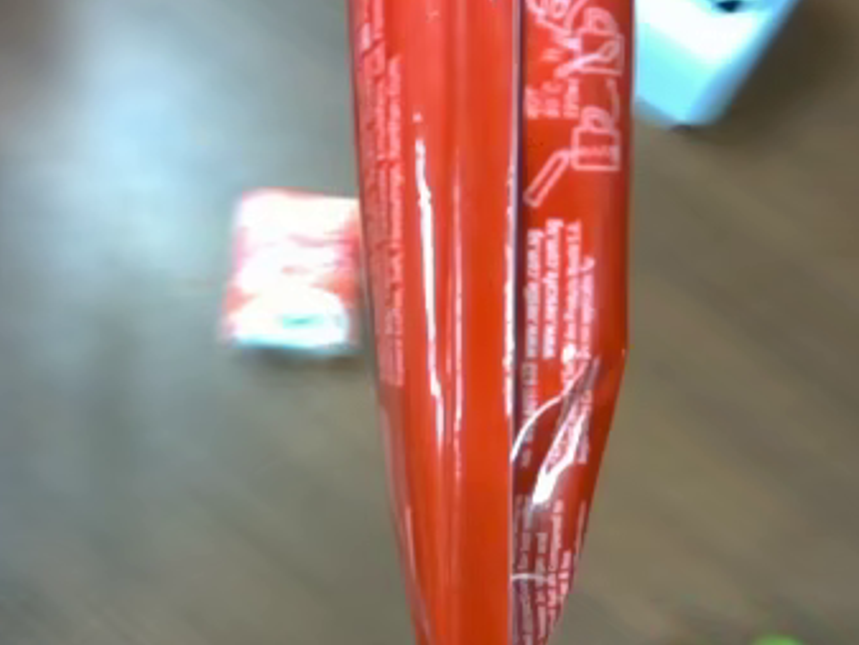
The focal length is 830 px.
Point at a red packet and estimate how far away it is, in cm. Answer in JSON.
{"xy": [490, 21], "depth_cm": 7.2}
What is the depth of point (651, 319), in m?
0.420
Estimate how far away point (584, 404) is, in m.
0.079
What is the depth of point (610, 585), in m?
0.396
